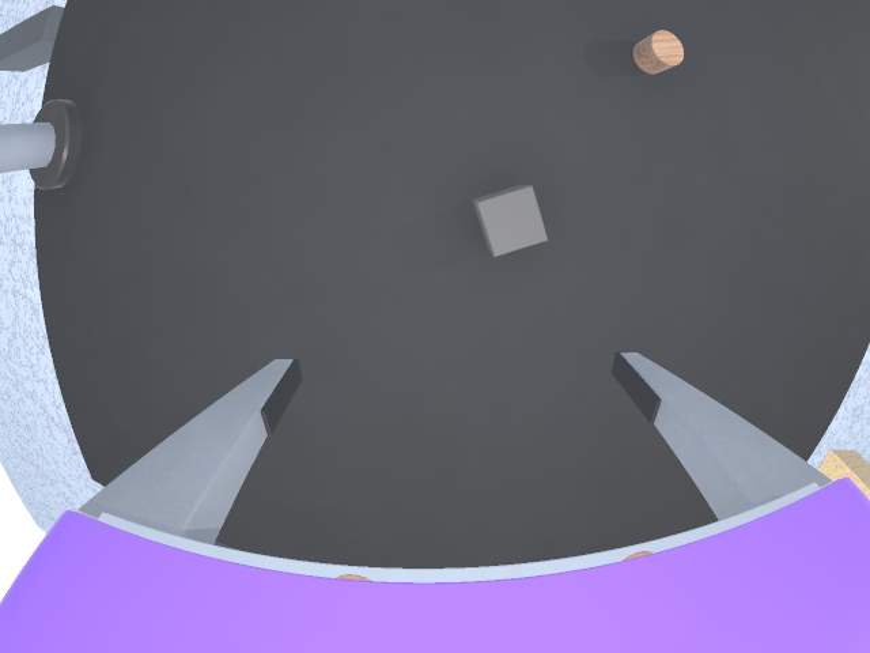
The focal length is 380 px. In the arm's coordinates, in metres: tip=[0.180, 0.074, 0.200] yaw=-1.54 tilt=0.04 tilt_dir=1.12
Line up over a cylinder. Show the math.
Cylinder: at (658, 52)
Spot straight below the gripper: (452, 259)
Gap right in the picture ≈ 0.133 m
Gap up in the picture ≈ 0.149 m
Picture right, in the arm's axes = (cos(yaw), sin(yaw)) = (cos(-1.54), sin(-1.54)) = (0.031, -1.000)
Picture up, in the arm's axes = (-sin(yaw), cos(yaw)) = (1.000, 0.031)
Move = gap right × picture right + gap up × picture up = 0.133 × (0.031, -1.000) + 0.149 × (1.000, 0.031) = (0.153, -0.128) m
Target = tip + move = (0.180, 0.074) + (0.153, -0.128) = (0.333, -0.054) m
Distance to move = √(0.153² + (-0.128)²) = 0.199 m
Already lined up (within 0.02 m)? 0.199 ≥ 0.02, so no
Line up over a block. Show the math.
Block: at (510, 219)
Spot straight below the gripper: (452, 259)
Gap right in the picture ≈ 0.033 m
Gap up in the picture ≈ 0.031 m
Picture right, in the arm's axes = (cos(yaw), sin(yaw)) = (cos(-1.54), sin(-1.54)) = (0.031, -1.000)
Picture up, in the arm's axes = (-sin(yaw), cos(yaw)) = (1.000, 0.031)
Move = gap right × picture right + gap up × picture up = 0.033 × (0.031, -1.000) + 0.031 × (1.000, 0.031) = (0.032, -0.032) m
Target = tip + move = (0.180, 0.074) + (0.032, -0.032) = (0.212, 0.042) m
Distance to move = √(0.032² + (-0.032)²) = 0.045 m
Already lined up (within 0.02 m)? 0.045 ≥ 0.02, so no
